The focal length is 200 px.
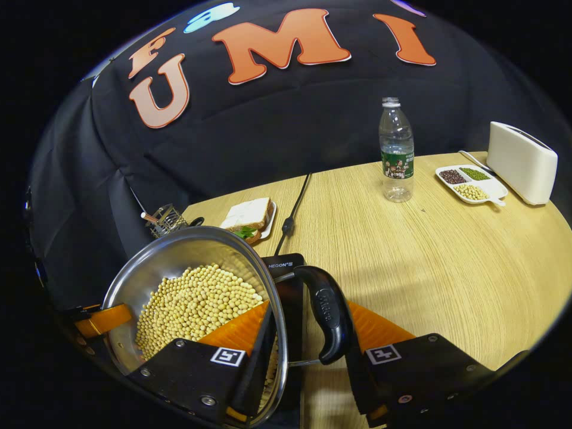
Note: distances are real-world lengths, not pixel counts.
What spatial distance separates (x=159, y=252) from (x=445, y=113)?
31.86 inches

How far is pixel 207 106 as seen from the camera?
471 millimetres

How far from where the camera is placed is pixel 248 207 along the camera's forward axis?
0.399 metres

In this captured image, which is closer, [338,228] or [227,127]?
[338,228]

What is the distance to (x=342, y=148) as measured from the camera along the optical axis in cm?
53.3

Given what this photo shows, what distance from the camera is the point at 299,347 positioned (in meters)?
0.135

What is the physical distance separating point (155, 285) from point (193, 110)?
0.573 m

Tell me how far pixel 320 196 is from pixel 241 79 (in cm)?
45.4

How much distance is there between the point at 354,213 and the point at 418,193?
6.00 inches

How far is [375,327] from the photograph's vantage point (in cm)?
8.0

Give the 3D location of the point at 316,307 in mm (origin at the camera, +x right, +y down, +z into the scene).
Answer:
(15, 57, 91)

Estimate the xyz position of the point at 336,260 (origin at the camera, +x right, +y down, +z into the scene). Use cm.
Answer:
(7.6, 7.9, 27.6)

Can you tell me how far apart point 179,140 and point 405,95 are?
2.447ft

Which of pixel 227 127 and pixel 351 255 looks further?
pixel 227 127

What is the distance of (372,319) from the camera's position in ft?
0.296

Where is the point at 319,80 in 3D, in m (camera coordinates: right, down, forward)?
(0.081, -0.423, 0.397)

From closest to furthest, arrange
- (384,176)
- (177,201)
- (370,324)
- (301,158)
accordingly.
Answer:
1. (370,324)
2. (384,176)
3. (301,158)
4. (177,201)

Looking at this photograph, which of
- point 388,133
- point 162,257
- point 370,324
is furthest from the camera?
point 388,133

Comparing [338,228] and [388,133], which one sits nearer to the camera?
[388,133]

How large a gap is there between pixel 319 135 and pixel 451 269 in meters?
0.507

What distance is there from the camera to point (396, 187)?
31.1 centimetres

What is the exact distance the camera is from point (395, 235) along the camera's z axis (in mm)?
271

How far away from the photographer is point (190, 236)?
0.634 feet
